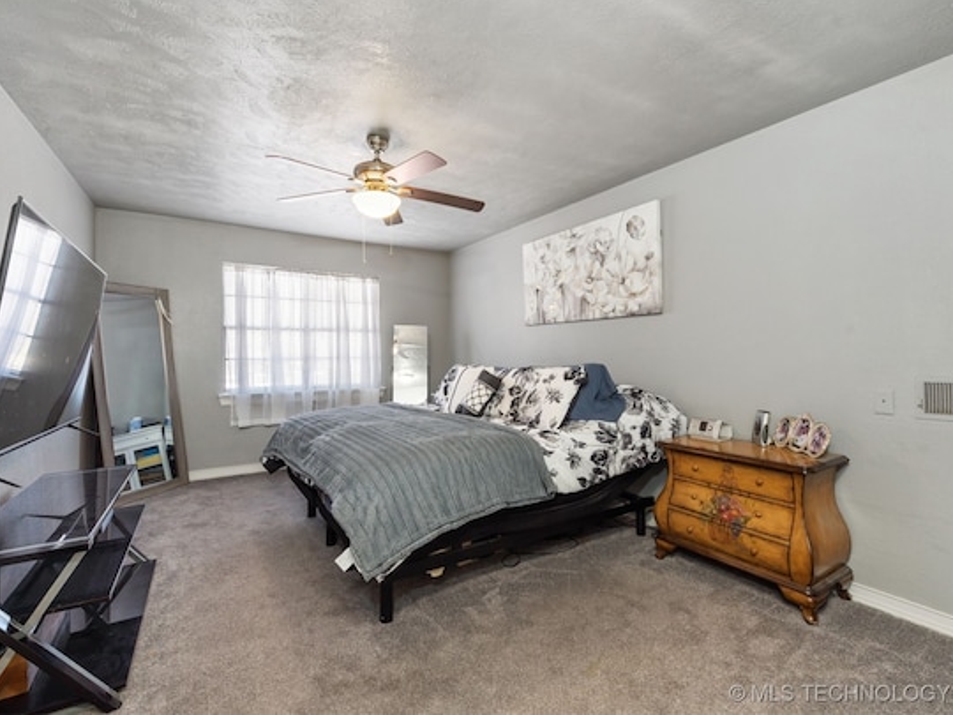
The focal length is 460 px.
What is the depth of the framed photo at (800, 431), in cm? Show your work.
Edges: (804, 414), (794, 450)
Physical size: about 19.2 cm
Apparent size = sqrt((804 - 794)^2 + (450 - 414)^2) = 37 px
Distance = focal length * physical size / apparent size = 460 * 19.2 / 37 = 238.7 cm
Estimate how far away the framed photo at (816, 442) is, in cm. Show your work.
Edges: (824, 423), (813, 458)
Physical size: about 18.2 cm
Apparent size = sqrt((824 - 813)^2 + (458 - 423)^2) = 37 px
Distance = focal length * physical size / apparent size = 460 * 18.2 / 37 = 226.3 cm
